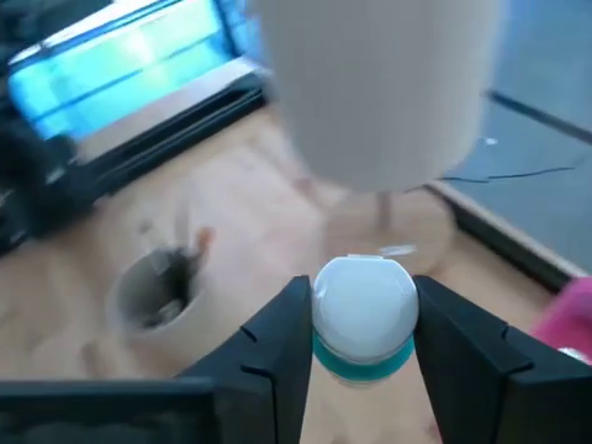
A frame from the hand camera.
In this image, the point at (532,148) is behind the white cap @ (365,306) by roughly 155.7 centimeters.
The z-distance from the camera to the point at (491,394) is 5.9 centimeters.
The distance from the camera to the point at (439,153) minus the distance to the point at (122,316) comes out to -8.8 centimeters.
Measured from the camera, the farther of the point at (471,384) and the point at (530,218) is the point at (530,218).
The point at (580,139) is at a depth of 162.8 centimeters.
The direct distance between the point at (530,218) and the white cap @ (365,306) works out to 159.7 centimeters.
